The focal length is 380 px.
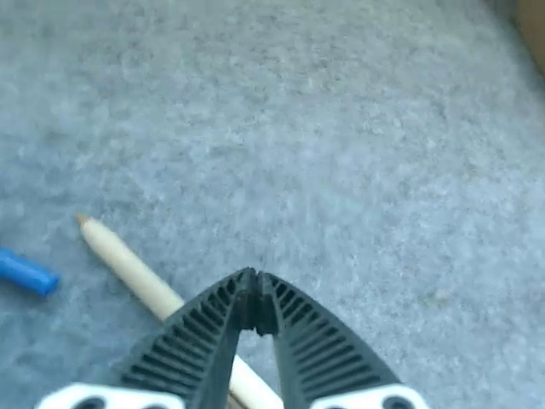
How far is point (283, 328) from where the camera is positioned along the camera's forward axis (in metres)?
0.10

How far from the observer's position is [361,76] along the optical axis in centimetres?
26.2

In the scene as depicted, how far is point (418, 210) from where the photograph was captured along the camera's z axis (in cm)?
21.7

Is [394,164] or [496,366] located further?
[394,164]

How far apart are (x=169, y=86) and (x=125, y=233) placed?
9.2 centimetres

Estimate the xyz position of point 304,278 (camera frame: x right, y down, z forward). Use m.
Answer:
(0.010, 0.035, 0.181)

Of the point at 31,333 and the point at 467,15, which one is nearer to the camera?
the point at 31,333

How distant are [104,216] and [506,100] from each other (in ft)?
0.93

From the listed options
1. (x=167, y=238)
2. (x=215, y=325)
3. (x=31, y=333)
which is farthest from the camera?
(x=167, y=238)

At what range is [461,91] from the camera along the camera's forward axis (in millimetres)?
279

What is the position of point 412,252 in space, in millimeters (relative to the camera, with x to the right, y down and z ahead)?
(69, 25, 203)

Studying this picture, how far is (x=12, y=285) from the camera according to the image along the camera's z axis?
0.496 ft

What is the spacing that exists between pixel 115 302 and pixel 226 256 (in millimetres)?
49

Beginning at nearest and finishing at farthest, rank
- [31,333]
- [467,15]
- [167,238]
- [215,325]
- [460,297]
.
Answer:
1. [215,325]
2. [31,333]
3. [167,238]
4. [460,297]
5. [467,15]

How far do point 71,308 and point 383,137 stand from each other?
189 mm

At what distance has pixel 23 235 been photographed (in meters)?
0.16

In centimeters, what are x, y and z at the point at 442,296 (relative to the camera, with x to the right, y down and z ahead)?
(8.1, 4.6, 19.4)

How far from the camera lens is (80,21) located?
22.7 cm

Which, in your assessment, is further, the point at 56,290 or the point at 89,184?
the point at 89,184

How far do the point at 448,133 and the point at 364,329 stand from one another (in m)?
0.15

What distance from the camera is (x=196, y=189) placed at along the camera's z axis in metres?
0.19

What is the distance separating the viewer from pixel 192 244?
0.572ft

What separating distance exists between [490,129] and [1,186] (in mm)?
288
